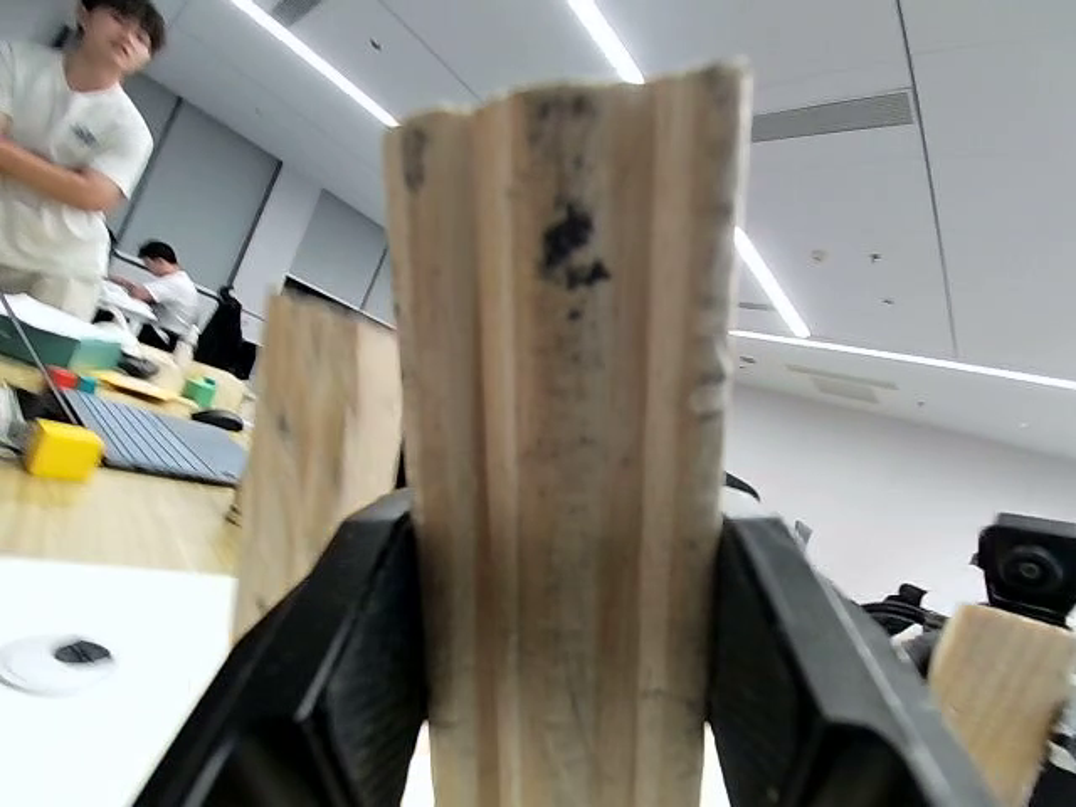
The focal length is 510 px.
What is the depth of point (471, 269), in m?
0.066
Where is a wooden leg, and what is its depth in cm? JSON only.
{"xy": [562, 217], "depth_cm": 6.2}
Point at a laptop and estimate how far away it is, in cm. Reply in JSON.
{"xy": [152, 444], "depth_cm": 69.3}
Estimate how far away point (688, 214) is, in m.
0.061
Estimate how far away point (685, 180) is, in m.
0.060
